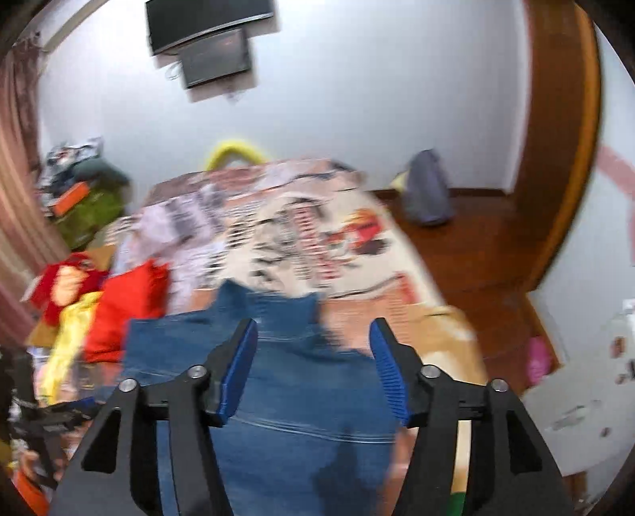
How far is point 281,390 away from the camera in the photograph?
1.007 ft

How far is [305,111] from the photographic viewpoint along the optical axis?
1.26 m

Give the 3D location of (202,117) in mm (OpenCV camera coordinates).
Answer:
(-694, -867, 1208)

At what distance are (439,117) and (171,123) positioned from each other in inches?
67.80

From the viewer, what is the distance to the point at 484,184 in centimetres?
162.0

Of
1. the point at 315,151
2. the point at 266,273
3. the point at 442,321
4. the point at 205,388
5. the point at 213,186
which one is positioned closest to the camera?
the point at 205,388

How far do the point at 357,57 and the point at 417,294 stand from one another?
4.377 ft

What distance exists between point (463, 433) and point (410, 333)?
0.19 meters

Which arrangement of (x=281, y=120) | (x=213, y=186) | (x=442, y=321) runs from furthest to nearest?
(x=281, y=120), (x=213, y=186), (x=442, y=321)

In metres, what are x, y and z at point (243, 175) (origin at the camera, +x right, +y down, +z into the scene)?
(-0.254, -0.289, 0.797)

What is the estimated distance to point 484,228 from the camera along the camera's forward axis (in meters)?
1.38

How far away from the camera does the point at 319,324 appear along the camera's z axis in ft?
1.26

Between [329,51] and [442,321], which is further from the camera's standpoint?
[329,51]

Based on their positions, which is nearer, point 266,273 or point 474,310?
point 266,273

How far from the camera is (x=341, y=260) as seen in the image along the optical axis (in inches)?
21.84

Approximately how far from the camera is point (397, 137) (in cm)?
139.2

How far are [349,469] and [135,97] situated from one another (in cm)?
193.7

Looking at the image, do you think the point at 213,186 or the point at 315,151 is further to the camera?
the point at 315,151

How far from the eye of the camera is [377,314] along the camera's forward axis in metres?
0.41

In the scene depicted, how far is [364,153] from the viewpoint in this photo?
1467 millimetres

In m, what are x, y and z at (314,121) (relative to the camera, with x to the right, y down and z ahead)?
(-0.012, -0.813, 1.313)

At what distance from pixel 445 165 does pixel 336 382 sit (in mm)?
1725

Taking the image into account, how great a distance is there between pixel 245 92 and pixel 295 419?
1509mm
